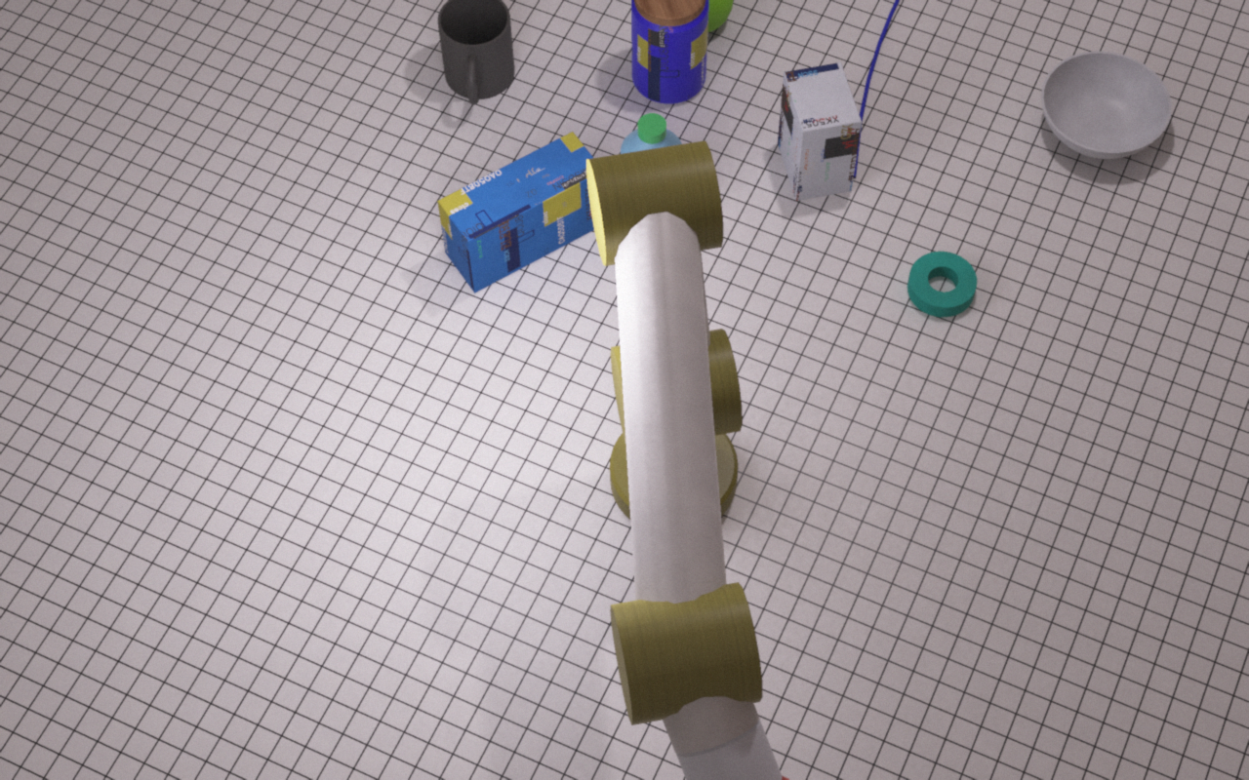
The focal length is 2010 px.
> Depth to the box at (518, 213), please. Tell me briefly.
The box at (518, 213) sits 206 cm from the camera.
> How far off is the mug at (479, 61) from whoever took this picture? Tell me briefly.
Along the camera's viewing axis, the mug at (479, 61) is 221 cm out.
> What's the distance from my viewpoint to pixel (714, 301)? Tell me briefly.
Pixel (714, 301) is at a depth of 212 cm.
